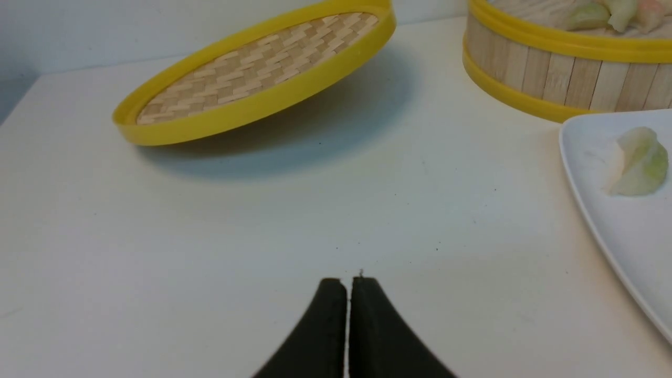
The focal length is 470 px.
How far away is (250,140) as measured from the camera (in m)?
0.42

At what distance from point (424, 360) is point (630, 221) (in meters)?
0.27

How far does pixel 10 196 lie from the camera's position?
15.62 inches

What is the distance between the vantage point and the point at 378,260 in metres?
0.30

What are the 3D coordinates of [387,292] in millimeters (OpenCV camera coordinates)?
(30, 58, 281)

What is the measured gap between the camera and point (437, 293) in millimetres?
277

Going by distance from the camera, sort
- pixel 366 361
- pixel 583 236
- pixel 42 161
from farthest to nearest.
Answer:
1. pixel 42 161
2. pixel 583 236
3. pixel 366 361

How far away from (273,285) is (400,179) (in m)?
0.13

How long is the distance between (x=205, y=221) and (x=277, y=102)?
102 mm

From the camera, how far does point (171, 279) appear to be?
1.013 ft

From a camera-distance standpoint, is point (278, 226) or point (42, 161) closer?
point (278, 226)

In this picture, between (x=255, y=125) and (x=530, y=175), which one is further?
(x=255, y=125)

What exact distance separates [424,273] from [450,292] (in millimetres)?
20

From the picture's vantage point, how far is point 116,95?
1.689 feet

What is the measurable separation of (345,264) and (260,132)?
0.18 meters

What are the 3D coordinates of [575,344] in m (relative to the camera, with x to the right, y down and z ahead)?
(0.122, 0.077, 0.245)

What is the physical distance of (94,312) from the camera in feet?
0.97

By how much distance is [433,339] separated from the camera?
25.5 centimetres

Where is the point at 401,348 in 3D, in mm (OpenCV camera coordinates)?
(11, 27, 82)

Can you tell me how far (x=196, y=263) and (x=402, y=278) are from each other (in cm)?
13.6

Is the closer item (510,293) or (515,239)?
(510,293)

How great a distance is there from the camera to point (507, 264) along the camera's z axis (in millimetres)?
287

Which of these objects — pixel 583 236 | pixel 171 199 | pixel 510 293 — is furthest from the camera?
pixel 171 199
